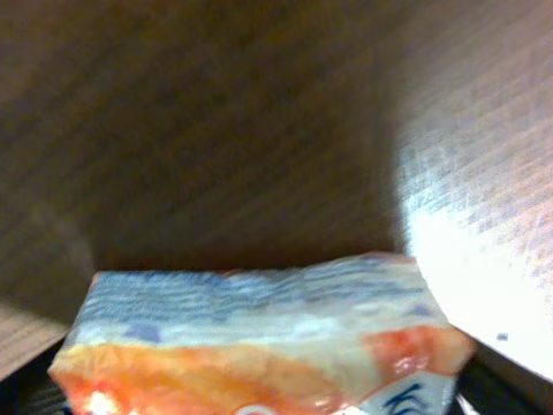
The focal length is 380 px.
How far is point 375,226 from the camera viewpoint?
0.270 ft

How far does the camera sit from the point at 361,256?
0.087 m

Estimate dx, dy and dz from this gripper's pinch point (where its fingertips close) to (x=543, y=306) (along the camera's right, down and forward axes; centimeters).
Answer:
(7.6, -0.9, 0.6)

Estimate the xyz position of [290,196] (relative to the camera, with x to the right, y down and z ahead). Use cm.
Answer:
(0.3, -0.2, 7.6)

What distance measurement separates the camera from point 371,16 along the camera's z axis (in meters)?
0.062

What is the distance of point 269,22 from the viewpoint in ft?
0.197

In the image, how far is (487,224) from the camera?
8.5 centimetres

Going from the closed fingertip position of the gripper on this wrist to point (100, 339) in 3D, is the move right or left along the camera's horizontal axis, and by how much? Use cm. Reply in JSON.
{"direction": "left", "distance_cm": 2.3}

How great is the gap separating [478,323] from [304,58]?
83 mm

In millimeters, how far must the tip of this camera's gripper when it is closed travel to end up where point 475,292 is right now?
58

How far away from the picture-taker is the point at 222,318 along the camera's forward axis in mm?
69

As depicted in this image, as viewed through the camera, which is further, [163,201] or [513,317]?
[513,317]

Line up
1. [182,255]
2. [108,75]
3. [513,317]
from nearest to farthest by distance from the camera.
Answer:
1. [108,75]
2. [182,255]
3. [513,317]

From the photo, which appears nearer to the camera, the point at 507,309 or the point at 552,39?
the point at 552,39

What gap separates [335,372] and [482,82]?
2.23 inches

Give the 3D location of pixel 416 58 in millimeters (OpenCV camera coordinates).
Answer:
(24, -25, 65)

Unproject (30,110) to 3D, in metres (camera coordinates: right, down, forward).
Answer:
(-0.043, -0.017, 0.062)

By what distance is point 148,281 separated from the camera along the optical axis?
7.9 centimetres

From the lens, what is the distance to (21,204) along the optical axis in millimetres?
70

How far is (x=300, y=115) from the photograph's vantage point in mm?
68

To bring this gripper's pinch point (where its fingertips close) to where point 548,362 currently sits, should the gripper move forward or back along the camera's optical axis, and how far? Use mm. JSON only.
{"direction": "forward", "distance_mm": 19}

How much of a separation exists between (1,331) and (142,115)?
0.068 meters

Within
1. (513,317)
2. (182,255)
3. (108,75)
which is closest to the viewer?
(108,75)

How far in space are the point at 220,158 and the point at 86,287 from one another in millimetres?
45

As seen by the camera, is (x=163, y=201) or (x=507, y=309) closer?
(x=163, y=201)

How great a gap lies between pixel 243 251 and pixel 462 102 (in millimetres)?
52
